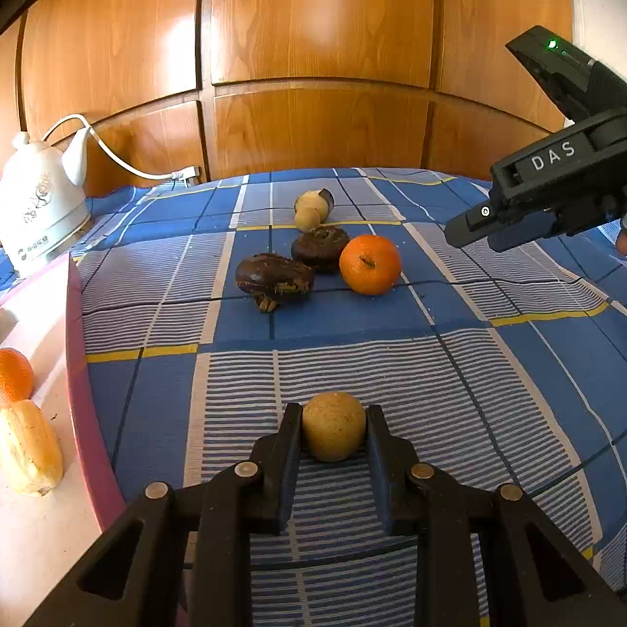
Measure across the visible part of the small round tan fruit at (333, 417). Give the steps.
Real size: about 2.7 cm
Edge pixels: (333, 391), (333, 461)
Size in the image = 461 - 391 = 70 px
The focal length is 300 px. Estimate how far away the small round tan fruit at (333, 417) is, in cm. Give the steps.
Depth = focal length * real size / size in the image = 300 * 2.7 / 70 = 11.6 cm
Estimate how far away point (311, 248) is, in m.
0.202
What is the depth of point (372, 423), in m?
0.106
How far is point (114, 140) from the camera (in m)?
0.312
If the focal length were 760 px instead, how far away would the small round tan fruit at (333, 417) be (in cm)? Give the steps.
Depth = focal length * real size / size in the image = 760 * 2.7 / 70 = 29.3 cm
